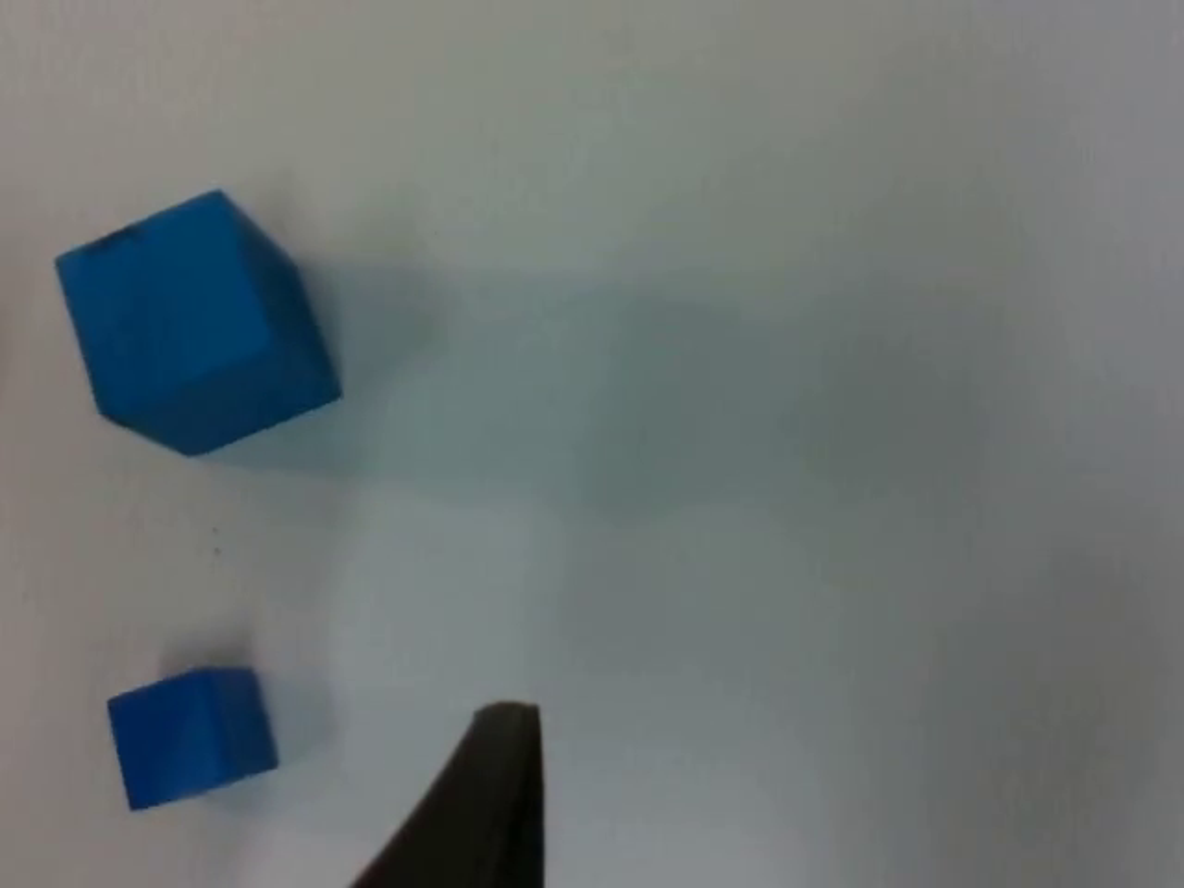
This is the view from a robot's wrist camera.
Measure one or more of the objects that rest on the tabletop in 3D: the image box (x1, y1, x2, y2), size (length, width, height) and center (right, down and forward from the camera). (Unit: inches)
- blue cube: [107, 668, 278, 810]; [1.2, 1.2, 1.1]; [-4.0, 3.0, 11.7] in
- blue cube: [57, 191, 340, 455]; [2.0, 1.9, 2.0]; [-4.1, -1.2, 12.3] in

